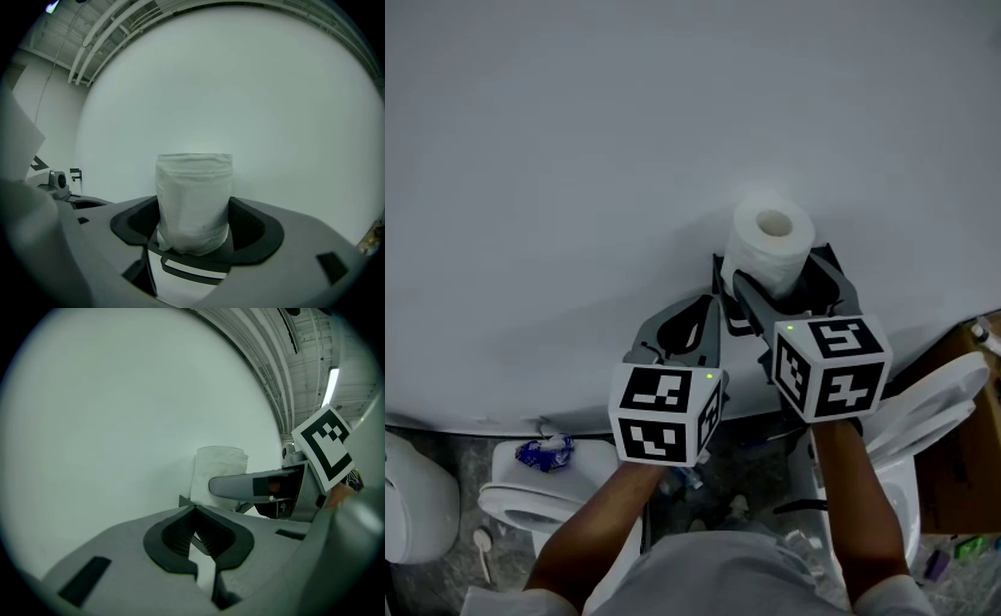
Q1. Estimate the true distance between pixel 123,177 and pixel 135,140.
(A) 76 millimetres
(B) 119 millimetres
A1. (B) 119 millimetres

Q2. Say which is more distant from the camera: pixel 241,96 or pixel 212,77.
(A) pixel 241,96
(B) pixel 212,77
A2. (B) pixel 212,77

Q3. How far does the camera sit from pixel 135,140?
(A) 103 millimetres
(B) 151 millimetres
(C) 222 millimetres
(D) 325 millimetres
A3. (C) 222 millimetres

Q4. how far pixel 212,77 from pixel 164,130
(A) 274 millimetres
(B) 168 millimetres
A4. (B) 168 millimetres

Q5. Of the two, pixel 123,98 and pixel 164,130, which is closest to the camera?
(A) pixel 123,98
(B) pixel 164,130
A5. (B) pixel 164,130

